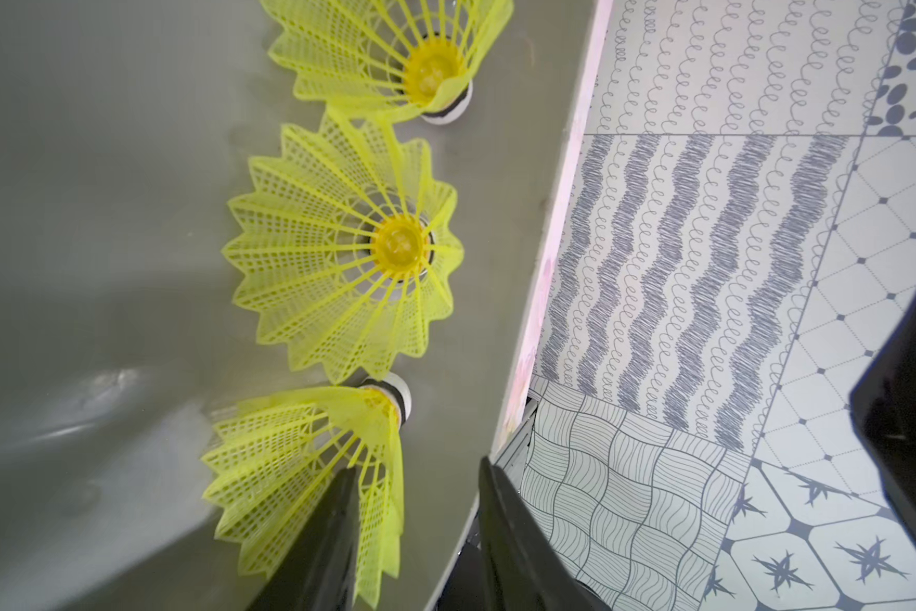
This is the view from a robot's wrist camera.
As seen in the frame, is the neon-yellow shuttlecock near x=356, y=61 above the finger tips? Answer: yes
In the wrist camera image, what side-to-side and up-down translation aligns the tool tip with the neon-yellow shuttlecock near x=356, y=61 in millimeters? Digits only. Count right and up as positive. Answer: -21, +99
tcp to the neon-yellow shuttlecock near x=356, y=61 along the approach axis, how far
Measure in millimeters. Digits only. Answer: 74
